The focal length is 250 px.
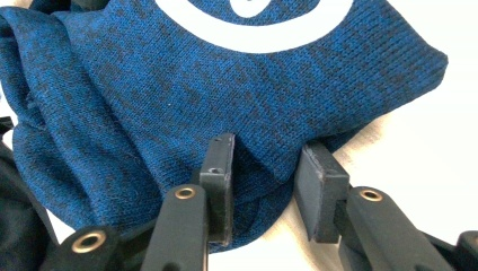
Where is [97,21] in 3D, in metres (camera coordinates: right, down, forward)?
(-0.058, -0.047, 0.101)

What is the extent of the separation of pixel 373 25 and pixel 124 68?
0.290 ft

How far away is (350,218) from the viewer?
0.206 ft

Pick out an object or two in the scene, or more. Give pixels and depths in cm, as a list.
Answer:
- garment (225, 96): 8.8 cm

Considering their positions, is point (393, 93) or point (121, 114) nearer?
point (393, 93)

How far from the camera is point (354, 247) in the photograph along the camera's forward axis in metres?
0.063

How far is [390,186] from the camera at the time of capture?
102mm

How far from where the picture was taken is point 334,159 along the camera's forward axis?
74 millimetres

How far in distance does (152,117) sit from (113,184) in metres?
0.029

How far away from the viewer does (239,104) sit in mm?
87

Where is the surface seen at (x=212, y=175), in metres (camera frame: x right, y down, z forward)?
(-0.007, 0.011, 0.067)

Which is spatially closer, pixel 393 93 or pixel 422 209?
pixel 393 93

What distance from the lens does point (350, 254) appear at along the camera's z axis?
6.5 cm

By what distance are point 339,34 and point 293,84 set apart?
2.0cm

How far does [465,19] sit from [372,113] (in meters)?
0.086

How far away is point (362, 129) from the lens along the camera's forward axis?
112 mm

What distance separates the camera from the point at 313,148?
0.080 meters
